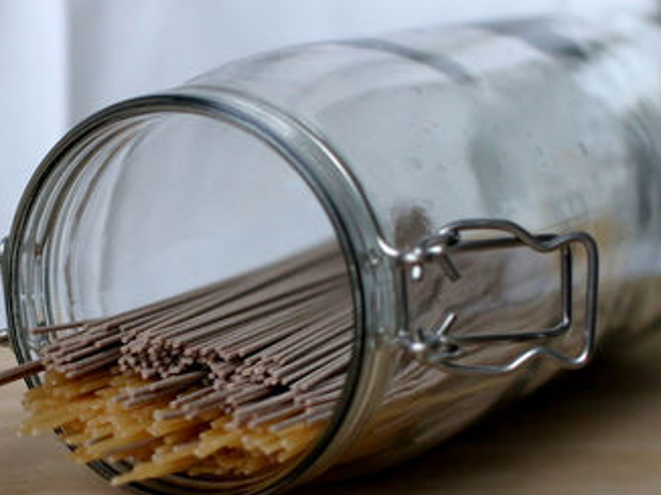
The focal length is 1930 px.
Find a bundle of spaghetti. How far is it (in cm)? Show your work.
Location: (201, 376)
Endpoints: (23, 425), (351, 331)
Apparent span = √((351 − 23)² + (425 − 331)²) = 341 px
Real span ≈ 8.1 cm
Depth = focal length × real span / apparent span = 1930 × 8.1 / 341 = 45.8 cm
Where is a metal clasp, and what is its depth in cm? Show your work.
Location: (513, 238)
Endpoints: (402, 299), (597, 293)
Apparent span = √((597 − 402)² + (299 − 293)²) = 195 px
Real span ≈ 4.2 cm
Depth = focal length × real span / apparent span = 1930 × 4.2 / 195 = 41.6 cm
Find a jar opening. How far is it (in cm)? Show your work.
Location: (183, 244)
Endpoints: (74, 134), (329, 435)
Apparent span = √((329 − 74)² + (435 − 134)²) = 394 px
Real span ≈ 10.7 cm
Depth = focal length × real span / apparent span = 1930 × 10.7 / 394 = 52.4 cm
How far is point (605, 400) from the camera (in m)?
0.55
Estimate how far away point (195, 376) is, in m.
0.46
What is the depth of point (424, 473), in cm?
48.7
